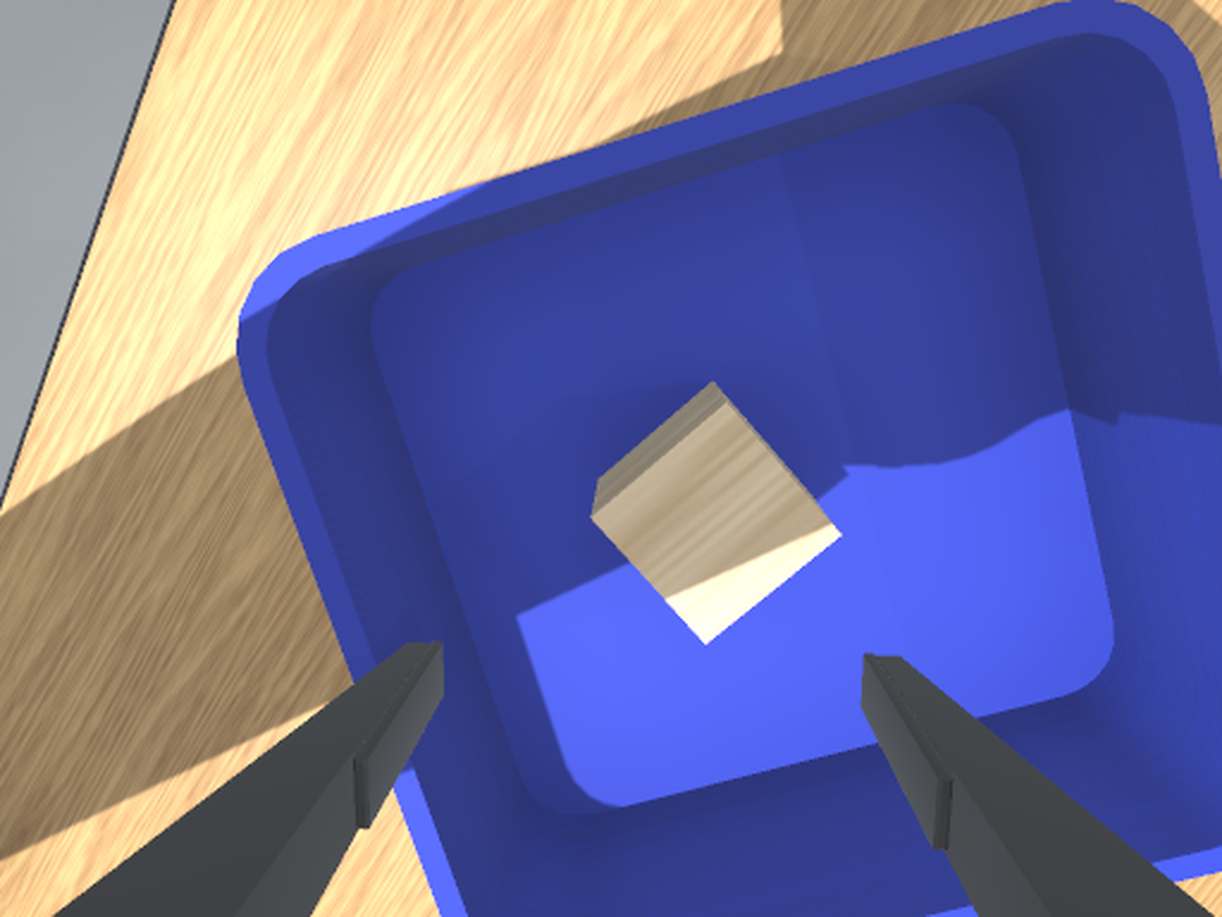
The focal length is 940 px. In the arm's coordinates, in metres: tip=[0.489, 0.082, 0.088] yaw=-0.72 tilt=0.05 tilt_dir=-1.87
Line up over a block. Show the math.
Block: pixel (710, 514)
Spot straight below the gripper: (647, 544)
Offset right in the image ≈ 0.015 m
Offset up in the image ≈ 0.008 m
Image right, in the arm's axes = (cos(yaw), sin(yaw)) = (cos(-0.72), sin(-0.72)) = (0.752, -0.659)
Image up, in the arm's axes = (-sin(yaw), cos(yaw)) = (0.659, 0.752)
Move = offset right · image right + offset up · image up = 0.015 · (0.752, -0.659) + 0.008 · (0.659, 0.752) = (0.017, -0.004) m
Target = tip + move = (0.489, 0.082) + (0.017, -0.004) = (0.506, 0.078) m
Distance to move = √(0.017² + (-0.004)²) = 0.017 m
Lined up before moving (within 0.02 m)? 0.017 < 0.02, so yes
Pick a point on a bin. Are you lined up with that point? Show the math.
Bin: pixel (903, 380)
Spot straight below the gripper: (647, 544)
Offset right in the image ≈ 0.070 m
Offset up in the image ≈ 0.035 m
Image right, in the arm's axes = (cos(yaw), sin(yaw)) = (cos(-0.72), sin(-0.72)) = (0.752, -0.659)
Image up, in the arm's axes = (-sin(yaw), cos(yaw)) = (0.659, 0.752)
Move = offset right · image right + offset up · image up = 0.070 · (0.752, -0.659) + 0.035 · (0.659, 0.752) = (0.076, -0.020) m
Target = tip + move = (0.489, 0.082) + (0.076, -0.020) = (0.565, 0.062) m
Distance to move = √(0.076² + (-0.020)²) = 0.079 m
Lined up (within 0.02 m)? 0.079 ≥ 0.02, so no
